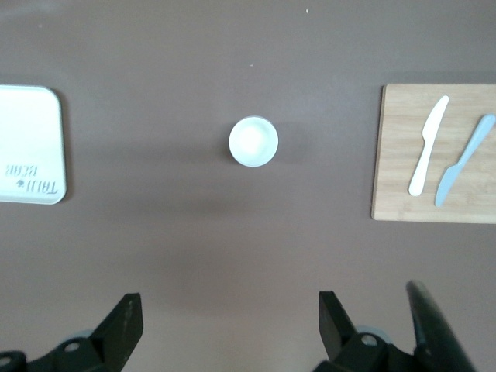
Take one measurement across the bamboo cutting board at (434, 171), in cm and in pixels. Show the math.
True size ≈ 24.0 cm
Opposite edges: (434, 84), (434, 221)
Apparent size = 221 - 84 = 137 px
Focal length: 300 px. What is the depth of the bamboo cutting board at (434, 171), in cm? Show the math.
Distance from the camera = focal length × true size / apparent size = 300 × 24.0 / 137 = 52.6 cm
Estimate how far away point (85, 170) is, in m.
0.575
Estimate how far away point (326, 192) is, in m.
0.555
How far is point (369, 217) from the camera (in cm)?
55.9
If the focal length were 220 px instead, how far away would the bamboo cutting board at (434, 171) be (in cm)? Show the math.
Distance from the camera = focal length × true size / apparent size = 220 × 24.0 / 137 = 38.5 cm
